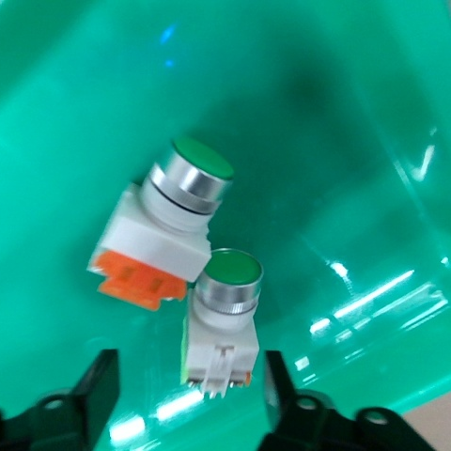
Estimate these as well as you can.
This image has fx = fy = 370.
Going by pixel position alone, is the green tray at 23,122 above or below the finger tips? The green tray at 23,122 appears above the finger tips in the 2D image.
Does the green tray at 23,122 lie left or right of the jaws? Easy: left.
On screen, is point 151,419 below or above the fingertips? Point 151,419 appears below the fingertips in the image.
